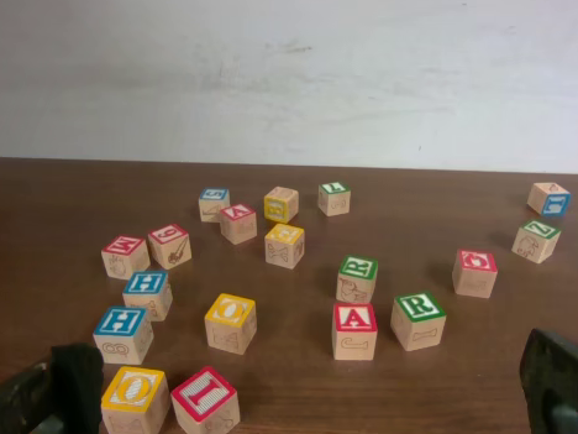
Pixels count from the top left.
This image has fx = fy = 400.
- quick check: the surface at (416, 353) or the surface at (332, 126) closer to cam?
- The surface at (416, 353)
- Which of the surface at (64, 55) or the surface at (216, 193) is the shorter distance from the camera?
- The surface at (216, 193)
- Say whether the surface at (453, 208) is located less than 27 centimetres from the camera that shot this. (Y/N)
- N
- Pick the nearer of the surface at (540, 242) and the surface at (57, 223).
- The surface at (540, 242)
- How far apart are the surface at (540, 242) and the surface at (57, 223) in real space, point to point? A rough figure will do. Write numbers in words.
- Fifty-four centimetres
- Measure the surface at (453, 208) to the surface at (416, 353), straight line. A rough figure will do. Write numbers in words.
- Twenty-five centimetres
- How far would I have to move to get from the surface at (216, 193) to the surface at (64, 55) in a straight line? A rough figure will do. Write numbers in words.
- Thirty-two centimetres
